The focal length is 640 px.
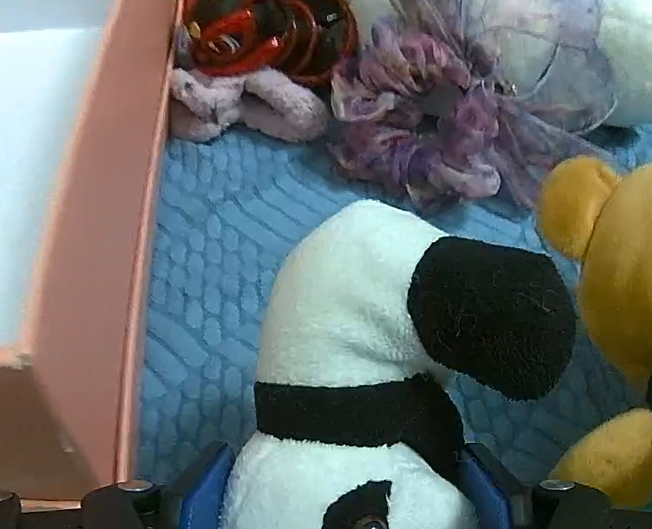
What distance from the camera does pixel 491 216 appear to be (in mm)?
317

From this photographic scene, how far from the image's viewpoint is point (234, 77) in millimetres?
330

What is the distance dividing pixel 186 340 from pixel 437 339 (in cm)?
17.6

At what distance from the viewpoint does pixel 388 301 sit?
5.28 inches

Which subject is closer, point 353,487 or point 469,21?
point 353,487

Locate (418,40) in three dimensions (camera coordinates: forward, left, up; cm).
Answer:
(31.2, -4.6, 11.5)

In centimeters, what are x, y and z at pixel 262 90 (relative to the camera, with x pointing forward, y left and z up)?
(33.3, 3.4, 9.3)

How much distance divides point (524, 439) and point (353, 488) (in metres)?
0.16

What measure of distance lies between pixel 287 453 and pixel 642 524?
7.4cm

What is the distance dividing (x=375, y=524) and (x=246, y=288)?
194mm

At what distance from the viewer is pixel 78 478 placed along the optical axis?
0.522ft

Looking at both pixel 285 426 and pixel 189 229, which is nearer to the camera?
pixel 285 426

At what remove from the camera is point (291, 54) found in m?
0.33

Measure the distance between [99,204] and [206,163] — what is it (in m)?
0.17

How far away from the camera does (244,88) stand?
337 mm

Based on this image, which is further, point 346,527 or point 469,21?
point 469,21

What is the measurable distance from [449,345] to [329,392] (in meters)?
0.03

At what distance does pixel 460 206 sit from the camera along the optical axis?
1.052 feet

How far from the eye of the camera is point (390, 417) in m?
0.13

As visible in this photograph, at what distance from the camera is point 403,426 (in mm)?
133

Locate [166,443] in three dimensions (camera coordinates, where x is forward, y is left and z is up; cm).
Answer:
(24.8, 6.6, -7.2)
